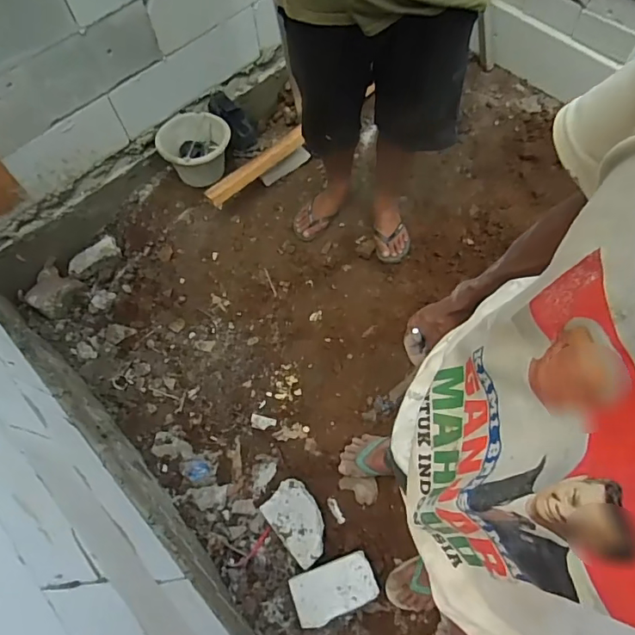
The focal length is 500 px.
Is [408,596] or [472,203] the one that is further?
[472,203]

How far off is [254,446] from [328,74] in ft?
3.428

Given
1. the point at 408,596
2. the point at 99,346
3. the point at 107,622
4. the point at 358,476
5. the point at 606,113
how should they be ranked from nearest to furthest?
the point at 606,113 → the point at 107,622 → the point at 408,596 → the point at 358,476 → the point at 99,346

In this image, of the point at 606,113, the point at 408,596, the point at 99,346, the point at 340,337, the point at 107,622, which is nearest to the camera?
the point at 606,113

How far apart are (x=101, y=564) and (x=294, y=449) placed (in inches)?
28.84

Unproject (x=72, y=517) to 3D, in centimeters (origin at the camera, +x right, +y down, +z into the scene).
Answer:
(-42.4, 34.6, 86.7)

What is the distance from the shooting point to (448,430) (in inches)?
17.98

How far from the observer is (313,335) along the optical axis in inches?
64.30

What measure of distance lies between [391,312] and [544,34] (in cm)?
112.2

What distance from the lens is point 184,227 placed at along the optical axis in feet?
5.953

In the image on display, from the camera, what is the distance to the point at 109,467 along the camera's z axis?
50.85 inches

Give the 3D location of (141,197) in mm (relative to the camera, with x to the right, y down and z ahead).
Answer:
(-663, -452, 1886)

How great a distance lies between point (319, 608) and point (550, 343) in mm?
1114

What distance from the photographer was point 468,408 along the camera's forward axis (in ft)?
1.441

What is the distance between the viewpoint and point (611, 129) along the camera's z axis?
0.356 metres

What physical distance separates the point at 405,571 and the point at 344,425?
413 mm

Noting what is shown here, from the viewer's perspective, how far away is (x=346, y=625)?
1.267 metres

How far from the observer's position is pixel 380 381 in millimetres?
1513

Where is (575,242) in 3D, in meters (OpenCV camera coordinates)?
(0.150, -0.044, 0.291)

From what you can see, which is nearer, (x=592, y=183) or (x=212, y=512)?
(x=592, y=183)

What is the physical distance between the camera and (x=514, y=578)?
0.359 meters

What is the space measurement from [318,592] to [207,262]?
3.687 ft

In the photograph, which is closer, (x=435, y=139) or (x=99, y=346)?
(x=435, y=139)
